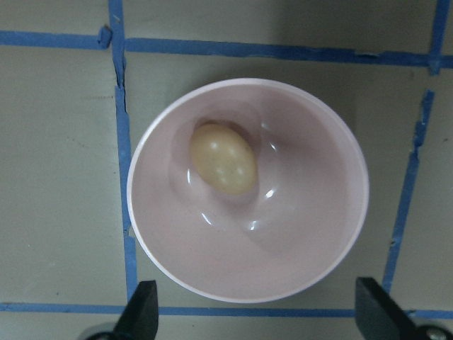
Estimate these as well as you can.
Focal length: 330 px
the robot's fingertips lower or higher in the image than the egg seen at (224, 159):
lower
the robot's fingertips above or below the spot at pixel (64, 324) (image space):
above
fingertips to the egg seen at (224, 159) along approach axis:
7 cm
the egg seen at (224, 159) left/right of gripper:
left
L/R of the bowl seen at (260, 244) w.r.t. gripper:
right
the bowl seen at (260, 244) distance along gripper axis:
10 cm
